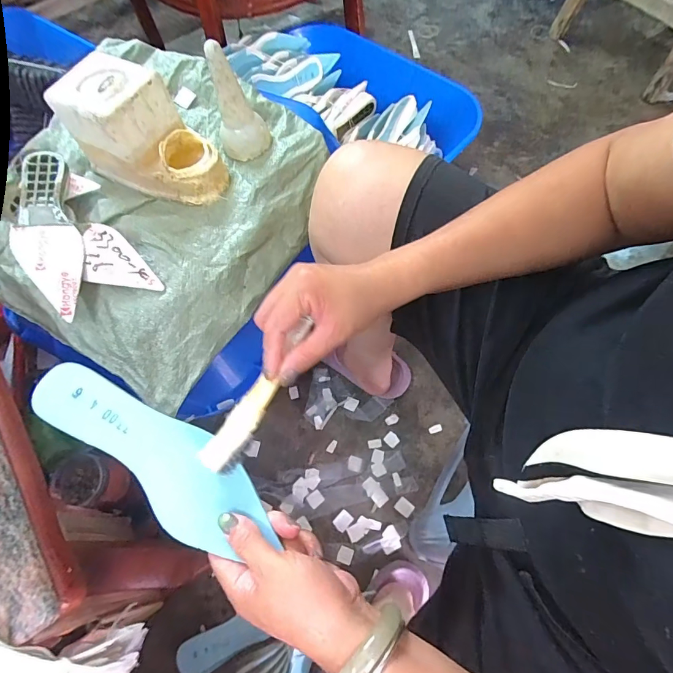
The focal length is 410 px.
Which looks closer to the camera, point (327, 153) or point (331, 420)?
point (327, 153)

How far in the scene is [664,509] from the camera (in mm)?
169

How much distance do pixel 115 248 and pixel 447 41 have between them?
4.432ft

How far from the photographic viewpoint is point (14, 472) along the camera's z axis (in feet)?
1.241

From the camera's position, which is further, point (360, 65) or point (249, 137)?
point (360, 65)

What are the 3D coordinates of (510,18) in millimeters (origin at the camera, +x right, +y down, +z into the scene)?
(582, -1061, 1384)

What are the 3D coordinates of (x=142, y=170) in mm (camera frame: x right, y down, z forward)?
(-257, -220, 548)

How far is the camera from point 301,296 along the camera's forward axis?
1.032 feet

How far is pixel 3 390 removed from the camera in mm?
434

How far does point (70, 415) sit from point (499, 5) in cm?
176.5

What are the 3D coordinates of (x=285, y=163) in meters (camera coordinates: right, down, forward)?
(-0.071, -0.243, 0.583)

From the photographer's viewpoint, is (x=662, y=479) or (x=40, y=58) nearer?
(x=662, y=479)

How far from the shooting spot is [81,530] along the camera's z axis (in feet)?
1.868

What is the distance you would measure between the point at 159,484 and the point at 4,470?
0.162 meters

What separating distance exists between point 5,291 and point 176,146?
30.3cm

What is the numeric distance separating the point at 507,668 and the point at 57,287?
23.14 inches

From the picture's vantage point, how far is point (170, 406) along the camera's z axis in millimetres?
520

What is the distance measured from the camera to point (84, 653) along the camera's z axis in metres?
0.347

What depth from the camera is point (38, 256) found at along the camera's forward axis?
497 millimetres

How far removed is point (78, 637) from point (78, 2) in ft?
5.955

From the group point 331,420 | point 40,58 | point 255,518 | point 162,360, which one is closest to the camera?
point 255,518

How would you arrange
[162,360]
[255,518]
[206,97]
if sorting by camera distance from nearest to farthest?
[255,518] → [162,360] → [206,97]

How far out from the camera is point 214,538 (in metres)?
0.323
